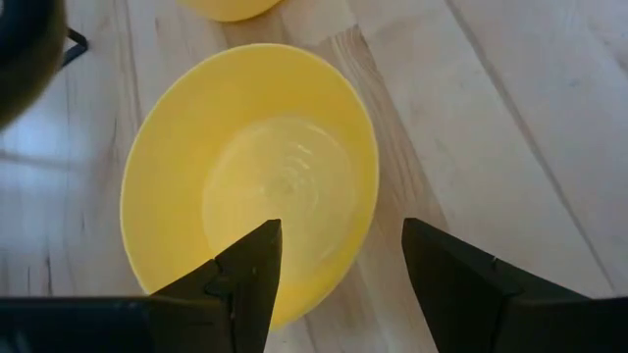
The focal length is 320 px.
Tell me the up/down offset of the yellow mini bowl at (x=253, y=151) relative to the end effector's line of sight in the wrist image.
Up 0.010 m.
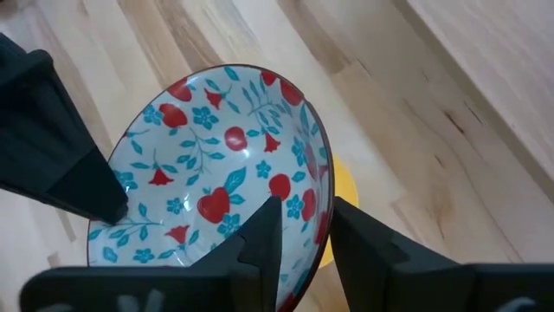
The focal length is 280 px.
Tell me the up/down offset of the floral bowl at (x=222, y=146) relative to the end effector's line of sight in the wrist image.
Up 0.008 m.
